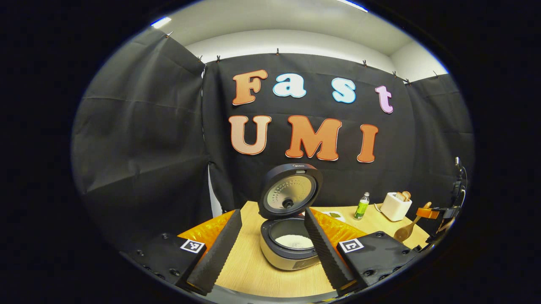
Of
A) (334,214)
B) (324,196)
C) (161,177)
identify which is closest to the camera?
(161,177)

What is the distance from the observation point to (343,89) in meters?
0.739

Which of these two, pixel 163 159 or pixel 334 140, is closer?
pixel 163 159

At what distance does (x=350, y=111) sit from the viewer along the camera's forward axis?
761mm

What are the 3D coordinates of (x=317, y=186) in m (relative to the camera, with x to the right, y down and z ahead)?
(0.163, 0.132, 0.447)

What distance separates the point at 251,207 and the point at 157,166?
667 mm

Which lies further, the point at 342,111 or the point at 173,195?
the point at 342,111

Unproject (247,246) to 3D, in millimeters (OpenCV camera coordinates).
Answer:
(-104, 455, 451)

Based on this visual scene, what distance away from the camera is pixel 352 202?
0.823 meters

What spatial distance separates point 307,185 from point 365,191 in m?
0.699

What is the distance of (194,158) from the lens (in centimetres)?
84.8

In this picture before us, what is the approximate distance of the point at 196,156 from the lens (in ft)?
2.864

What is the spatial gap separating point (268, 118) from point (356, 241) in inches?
34.14

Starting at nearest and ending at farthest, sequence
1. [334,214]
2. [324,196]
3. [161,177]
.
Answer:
1. [161,177]
2. [334,214]
3. [324,196]

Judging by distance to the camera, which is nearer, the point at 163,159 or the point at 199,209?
the point at 163,159

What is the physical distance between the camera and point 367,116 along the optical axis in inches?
28.90

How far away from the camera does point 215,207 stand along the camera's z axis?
41.86 inches

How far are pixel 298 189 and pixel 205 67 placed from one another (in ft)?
4.144

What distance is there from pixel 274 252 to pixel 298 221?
7.16 inches

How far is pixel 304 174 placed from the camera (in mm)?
395

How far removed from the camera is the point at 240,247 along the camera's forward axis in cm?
44.0

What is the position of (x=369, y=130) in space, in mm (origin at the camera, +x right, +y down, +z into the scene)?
(672, -183, 743)

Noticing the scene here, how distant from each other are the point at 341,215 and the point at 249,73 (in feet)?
4.172
